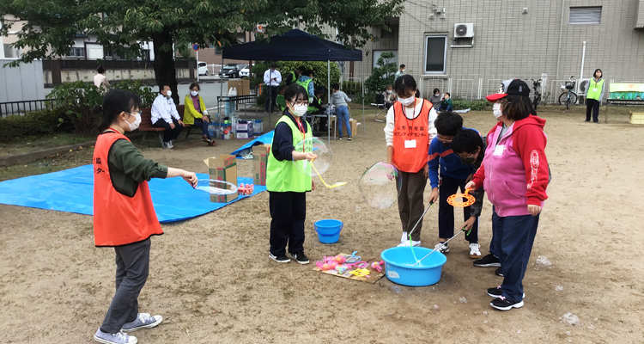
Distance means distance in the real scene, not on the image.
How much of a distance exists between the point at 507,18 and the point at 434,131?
54.5ft

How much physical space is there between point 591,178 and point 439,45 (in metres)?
13.3

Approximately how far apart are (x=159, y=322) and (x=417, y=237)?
2.72 m

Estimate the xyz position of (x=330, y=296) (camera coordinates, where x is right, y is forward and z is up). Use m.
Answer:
(0.07, 4.17, -1.04)

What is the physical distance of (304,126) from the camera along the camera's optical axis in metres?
4.86

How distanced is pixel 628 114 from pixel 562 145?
759 cm

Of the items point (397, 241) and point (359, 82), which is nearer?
point (397, 241)

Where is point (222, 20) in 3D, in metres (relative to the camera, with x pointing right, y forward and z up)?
(-1.98, 9.89, 3.03)

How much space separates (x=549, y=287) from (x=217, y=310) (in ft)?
9.28

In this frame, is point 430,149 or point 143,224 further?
point 430,149

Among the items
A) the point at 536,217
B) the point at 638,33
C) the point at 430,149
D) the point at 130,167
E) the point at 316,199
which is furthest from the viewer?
the point at 638,33

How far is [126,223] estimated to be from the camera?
324cm

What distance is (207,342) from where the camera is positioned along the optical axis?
11.3 ft

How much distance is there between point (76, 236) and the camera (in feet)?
18.4

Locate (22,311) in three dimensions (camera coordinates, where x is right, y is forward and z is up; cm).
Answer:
(-236, 390, -110)

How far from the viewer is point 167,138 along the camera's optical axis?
11.2 m

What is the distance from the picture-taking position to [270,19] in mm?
11062

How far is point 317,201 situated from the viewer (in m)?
7.16

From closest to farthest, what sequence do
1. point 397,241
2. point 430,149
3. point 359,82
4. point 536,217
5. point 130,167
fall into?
point 130,167
point 536,217
point 430,149
point 397,241
point 359,82

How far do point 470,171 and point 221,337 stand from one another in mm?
2705

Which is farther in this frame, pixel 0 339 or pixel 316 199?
pixel 316 199

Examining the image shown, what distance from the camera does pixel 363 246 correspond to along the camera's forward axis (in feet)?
17.5

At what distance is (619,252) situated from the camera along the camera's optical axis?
16.6ft
